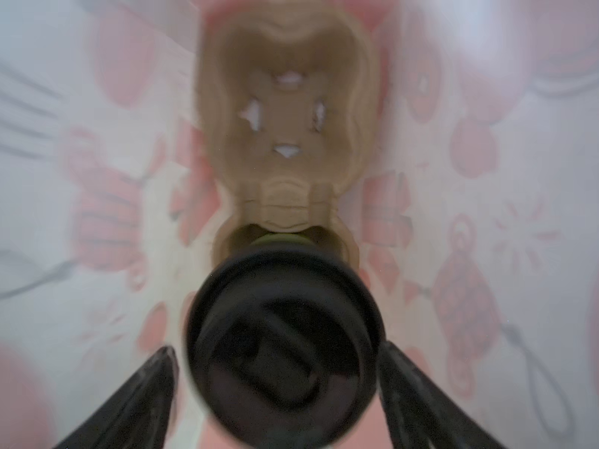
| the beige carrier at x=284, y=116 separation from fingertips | 5.1 inches. |
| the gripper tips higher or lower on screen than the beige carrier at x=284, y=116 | Lower. |
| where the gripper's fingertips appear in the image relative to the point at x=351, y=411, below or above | Above. |
